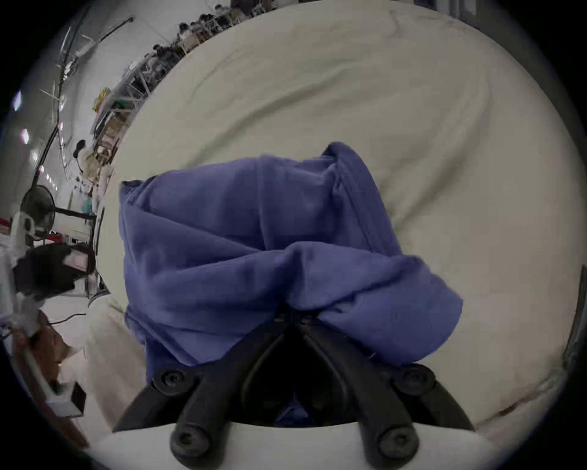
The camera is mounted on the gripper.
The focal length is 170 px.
What is the distance between the camera and the surface at (163, 108) (cm)?
28.9 centimeters.
